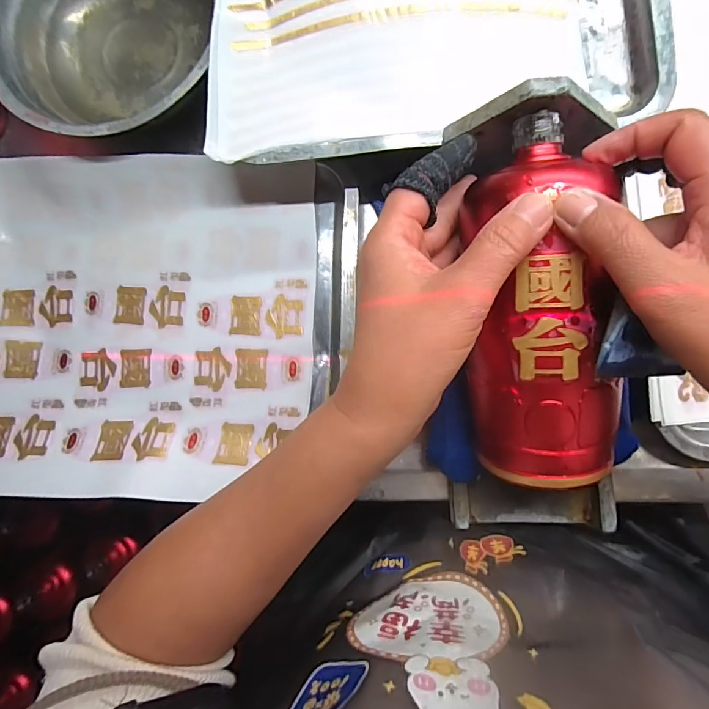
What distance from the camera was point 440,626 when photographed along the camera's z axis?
0.24 metres

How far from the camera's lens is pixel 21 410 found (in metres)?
0.37

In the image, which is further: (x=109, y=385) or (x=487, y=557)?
(x=109, y=385)

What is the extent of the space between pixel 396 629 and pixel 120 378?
0.906 feet

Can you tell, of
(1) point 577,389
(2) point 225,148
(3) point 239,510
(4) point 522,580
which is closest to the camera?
(1) point 577,389

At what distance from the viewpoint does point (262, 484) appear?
0.22 metres

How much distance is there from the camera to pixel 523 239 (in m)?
0.17

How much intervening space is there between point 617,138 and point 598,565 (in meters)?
0.25

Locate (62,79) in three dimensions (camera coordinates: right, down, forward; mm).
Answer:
(-250, -238, 359)

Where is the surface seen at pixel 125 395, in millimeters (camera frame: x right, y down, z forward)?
(-183, 30, 362)

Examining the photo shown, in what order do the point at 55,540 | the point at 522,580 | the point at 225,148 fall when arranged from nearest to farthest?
1. the point at 522,580
2. the point at 225,148
3. the point at 55,540

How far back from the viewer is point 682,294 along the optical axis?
15.1 centimetres

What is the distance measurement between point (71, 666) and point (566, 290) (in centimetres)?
30.8

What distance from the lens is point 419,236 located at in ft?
0.66

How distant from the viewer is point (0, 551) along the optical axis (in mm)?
631

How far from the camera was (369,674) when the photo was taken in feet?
0.69

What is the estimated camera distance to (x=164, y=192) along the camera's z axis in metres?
0.35

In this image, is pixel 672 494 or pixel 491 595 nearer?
pixel 491 595

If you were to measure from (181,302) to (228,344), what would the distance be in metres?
0.05

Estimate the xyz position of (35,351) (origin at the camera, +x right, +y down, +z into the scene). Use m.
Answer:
(-0.264, -0.006, 0.373)

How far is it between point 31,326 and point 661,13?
521 mm

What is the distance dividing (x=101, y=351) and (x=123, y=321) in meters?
0.03

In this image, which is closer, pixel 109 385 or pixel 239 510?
pixel 239 510
